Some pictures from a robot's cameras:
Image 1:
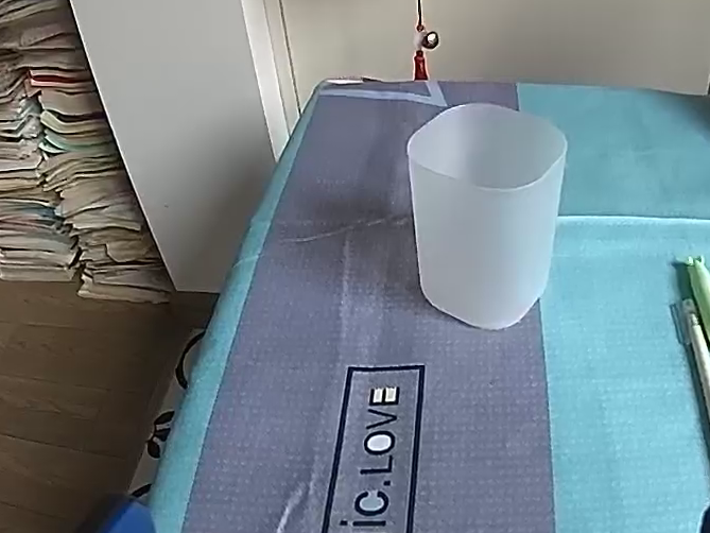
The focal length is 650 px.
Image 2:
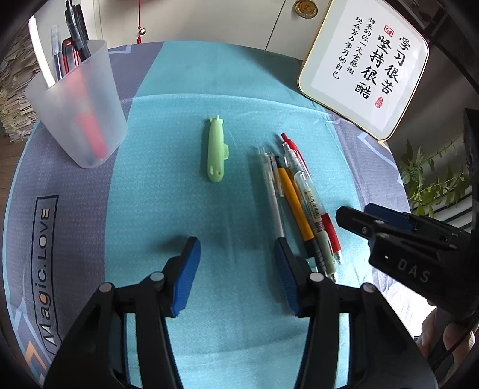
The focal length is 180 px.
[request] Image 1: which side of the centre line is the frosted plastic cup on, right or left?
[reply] right
